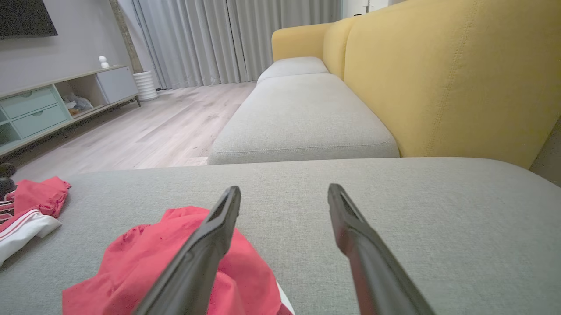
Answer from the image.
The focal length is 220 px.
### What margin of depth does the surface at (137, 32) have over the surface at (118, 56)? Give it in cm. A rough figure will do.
43

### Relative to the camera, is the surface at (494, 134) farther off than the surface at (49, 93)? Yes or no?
no

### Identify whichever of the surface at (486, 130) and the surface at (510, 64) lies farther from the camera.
surface at (486, 130)

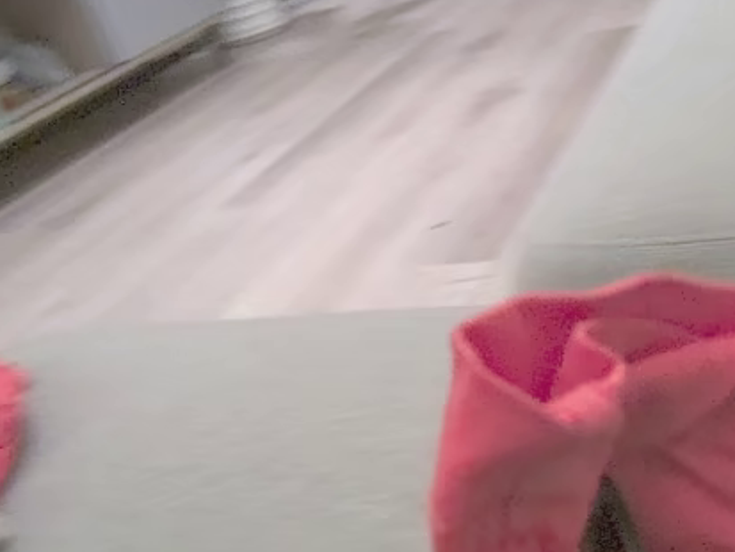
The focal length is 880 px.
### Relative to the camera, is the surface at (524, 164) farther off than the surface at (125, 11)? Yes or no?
no

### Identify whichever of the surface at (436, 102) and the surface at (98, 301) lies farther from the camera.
surface at (436, 102)

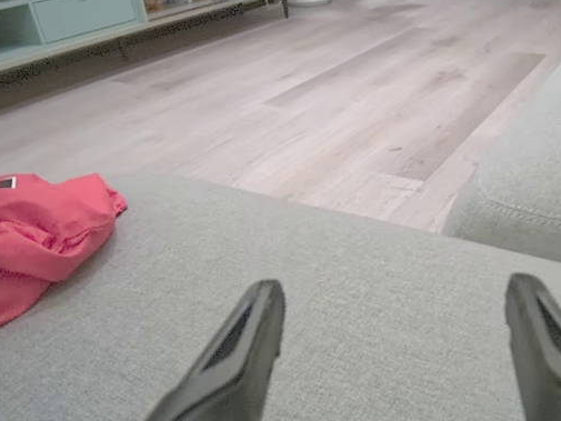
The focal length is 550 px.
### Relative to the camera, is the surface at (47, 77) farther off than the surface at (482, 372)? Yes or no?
yes

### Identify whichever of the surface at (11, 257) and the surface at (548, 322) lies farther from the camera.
surface at (11, 257)

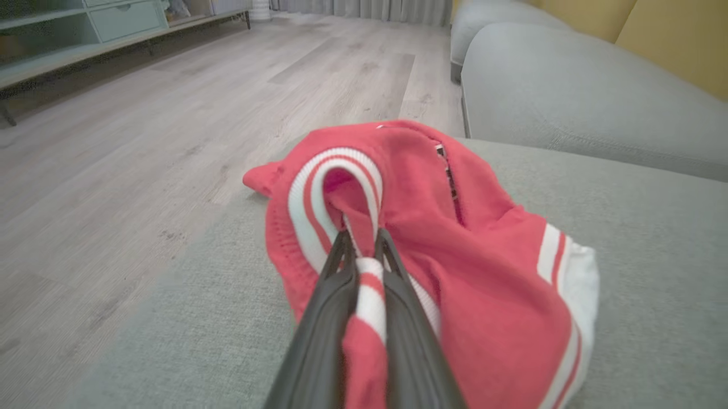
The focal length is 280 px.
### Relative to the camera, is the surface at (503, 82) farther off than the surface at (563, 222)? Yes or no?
yes

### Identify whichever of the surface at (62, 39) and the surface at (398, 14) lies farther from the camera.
surface at (398, 14)

